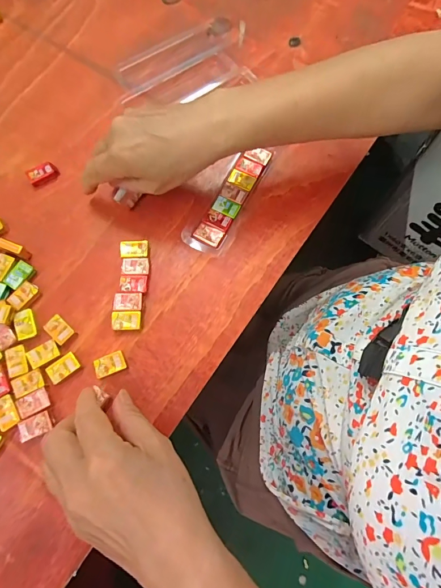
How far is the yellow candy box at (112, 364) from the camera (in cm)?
29.6
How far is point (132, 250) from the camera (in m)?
0.324
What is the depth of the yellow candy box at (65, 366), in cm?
29.4
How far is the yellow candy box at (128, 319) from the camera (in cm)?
30.8
